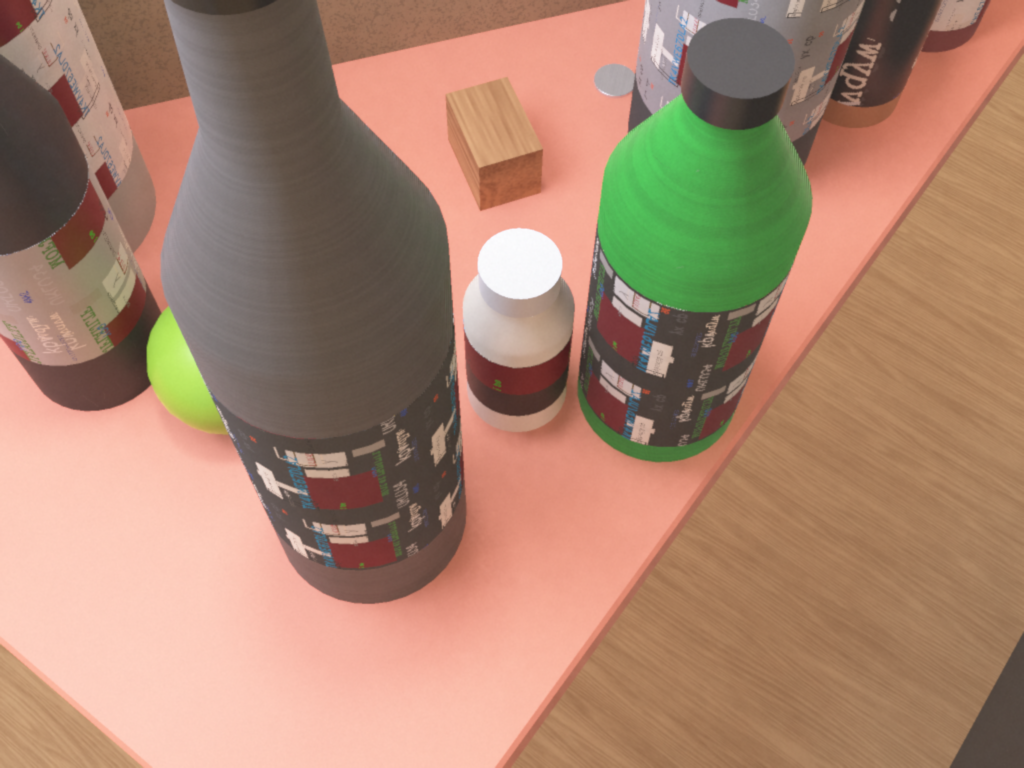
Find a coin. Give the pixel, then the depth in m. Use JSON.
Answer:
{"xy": [614, 80], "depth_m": 0.581}

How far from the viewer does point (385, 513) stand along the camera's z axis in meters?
0.380

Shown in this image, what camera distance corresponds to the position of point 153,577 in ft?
1.512

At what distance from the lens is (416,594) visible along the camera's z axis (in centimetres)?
45.9

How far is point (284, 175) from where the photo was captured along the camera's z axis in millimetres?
258

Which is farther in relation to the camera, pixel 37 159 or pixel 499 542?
pixel 499 542

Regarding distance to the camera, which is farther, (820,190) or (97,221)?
(820,190)

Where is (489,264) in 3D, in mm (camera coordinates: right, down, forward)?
(-8, -43, 418)

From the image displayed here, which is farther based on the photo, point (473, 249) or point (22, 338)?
point (473, 249)

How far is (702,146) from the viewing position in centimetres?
34.2

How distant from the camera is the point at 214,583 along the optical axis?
46.0cm

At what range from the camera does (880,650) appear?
1.256 metres

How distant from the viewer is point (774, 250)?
0.364m

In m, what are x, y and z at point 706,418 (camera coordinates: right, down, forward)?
(0.076, 0.013, 0.456)

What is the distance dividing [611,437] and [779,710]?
843 mm

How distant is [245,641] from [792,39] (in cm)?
31.3

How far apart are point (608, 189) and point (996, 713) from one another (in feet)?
3.201

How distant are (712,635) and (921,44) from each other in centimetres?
84.4
